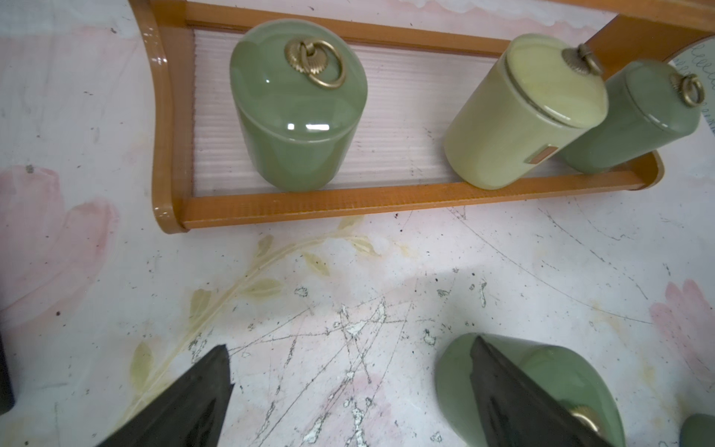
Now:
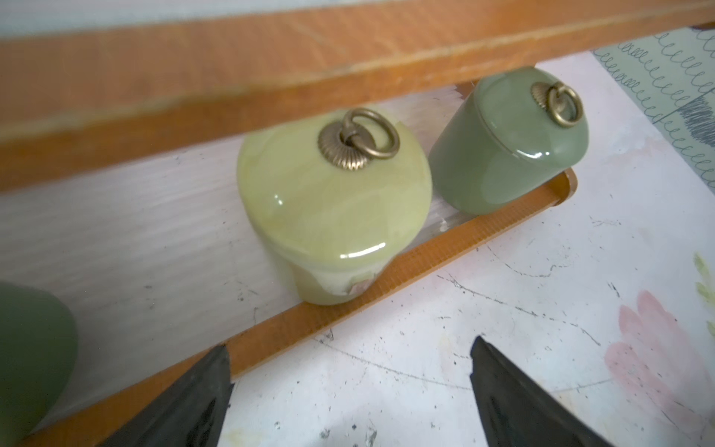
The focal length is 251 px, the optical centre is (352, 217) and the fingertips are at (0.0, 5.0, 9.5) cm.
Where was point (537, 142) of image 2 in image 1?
[664, 113]
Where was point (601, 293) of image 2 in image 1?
[656, 267]
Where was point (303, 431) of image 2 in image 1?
[443, 263]
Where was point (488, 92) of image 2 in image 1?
[634, 72]
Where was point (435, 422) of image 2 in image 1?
[524, 294]
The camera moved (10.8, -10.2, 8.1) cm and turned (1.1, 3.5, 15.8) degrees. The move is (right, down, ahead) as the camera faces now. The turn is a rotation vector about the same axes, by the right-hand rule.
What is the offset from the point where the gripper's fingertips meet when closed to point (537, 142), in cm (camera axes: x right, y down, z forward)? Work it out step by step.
Match in image 1: (664, 113)
Lens distortion: small
With the camera's turn undone = (664, 113) rotated by (-1.1, -3.5, -15.8) degrees = (590, 52)
Disparity in y = 52 - 142 = -90 px
Pixels from centre = 52 - 217 = -165 px
Depth = (focal length * move down - pixels from centre * move ahead) / disparity = (251 * (-10.2) - (-165) * 8.1) / (-90) = (-2560.2 - (-1336.5)) / (-90) = -1223.7 / (-90) = 13.6 cm
Right of the camera ~ 10.1 cm
Down from the camera ~ -3.8 cm
Offset = (right, down, depth) - fingertips = (10.1, -3.8, 13.6) - (0.0, 5.0, 9.5) = (10.1, -8.8, 4.1) cm
Would closing now pinch that exact spot? no
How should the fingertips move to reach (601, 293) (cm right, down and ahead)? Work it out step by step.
Match in image 1: (656, 267)
Lens distortion: small
With the camera's turn undone = (656, 267) rotated by (-1.1, -3.5, -15.8) degrees = (624, 191)
Disparity in y = 191 - 293 = -102 px
Pixels from centre = 191 - 217 = -26 px
Depth = (focal length * move down - pixels from centre * move ahead) / disparity = (251 * (-10.2) - (-26) * 8.1) / (-102) = (-2560.2 - (-210.6)) / (-102) = -2349.6 / (-102) = 23.0 cm
Right of the camera ~ 22.9 cm
Down from the camera ~ 6.6 cm
Offset = (right, down, depth) - fingertips = (22.9, 6.6, 23.0) - (0.0, 5.0, 9.5) = (22.9, 1.6, 13.5) cm
Would closing now pinch that exact spot? no
